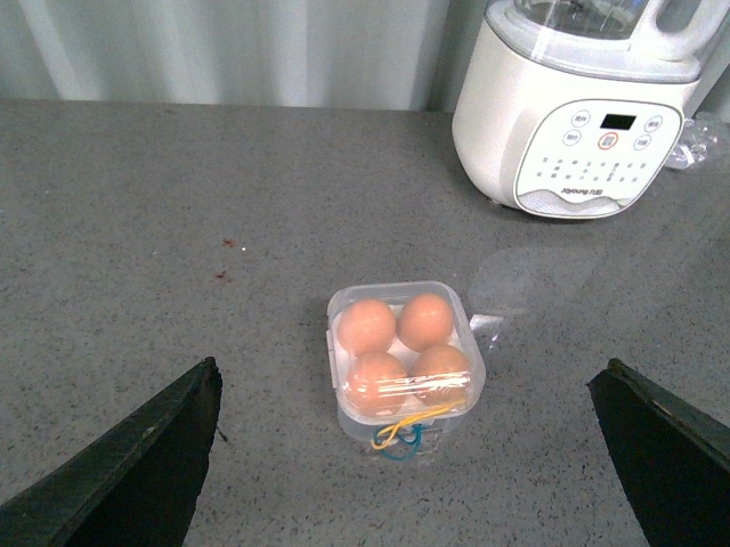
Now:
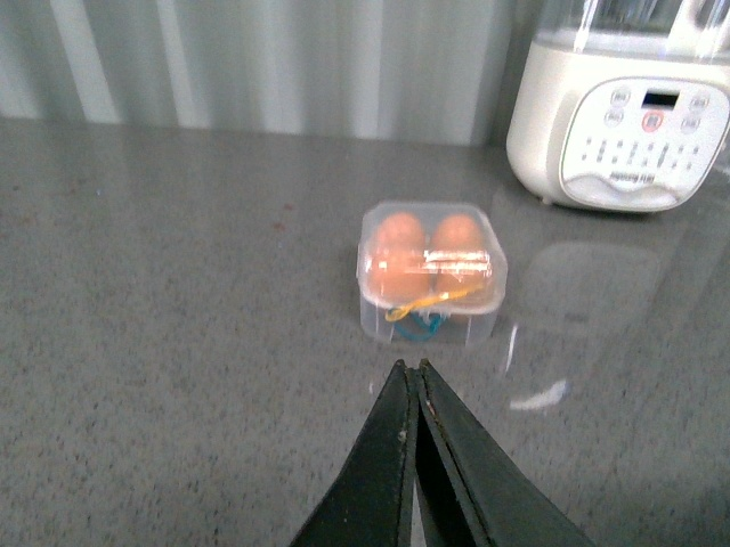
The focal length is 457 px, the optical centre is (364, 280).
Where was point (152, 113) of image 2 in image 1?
[20, 83]
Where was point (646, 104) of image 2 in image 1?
[604, 125]
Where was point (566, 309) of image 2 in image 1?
[528, 364]
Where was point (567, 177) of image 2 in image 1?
[521, 192]
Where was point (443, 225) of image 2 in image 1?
[414, 307]
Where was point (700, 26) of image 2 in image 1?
[662, 31]
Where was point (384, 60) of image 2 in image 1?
[311, 18]
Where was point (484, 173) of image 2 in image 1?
[429, 158]
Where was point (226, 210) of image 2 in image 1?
[157, 254]
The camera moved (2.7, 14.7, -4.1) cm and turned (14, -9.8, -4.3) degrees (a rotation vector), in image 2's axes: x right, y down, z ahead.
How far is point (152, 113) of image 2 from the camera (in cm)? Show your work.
Match in image 1: (20, 83)
Lens distortion: small
With the camera's turn undone = (20, 83) rotated by (-14, 9.8, 4.3) degrees = (157, 199)
Parallax in y = 199 - 113 = 86 px
Pixels from centre = 199 - 280 = -81 px
Depth = (focal length · move down - pixels from centre · move ahead) / parallax = (457 · 14.7 - (-81) · (-4.1)) / 86 = (6717.9 - 332.1) / 86 = 6385.8 / 86 = 74.3 cm
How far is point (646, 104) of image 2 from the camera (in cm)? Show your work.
Match in image 1: (604, 125)
Lens distortion: small
With the camera's turn undone = (604, 125) rotated by (-14, 9.8, 4.3) degrees = (707, 254)
Parallax in y = 254 - 104 = 150 px
Pixels from centre = 254 - 280 = -26 px
Depth = (focal length · move down - pixels from centre · move ahead) / parallax = (457 · 14.7 - (-26) · (-4.1)) / 150 = (6717.9 - 106.6) / 150 = 6611.3 / 150 = 44.1 cm
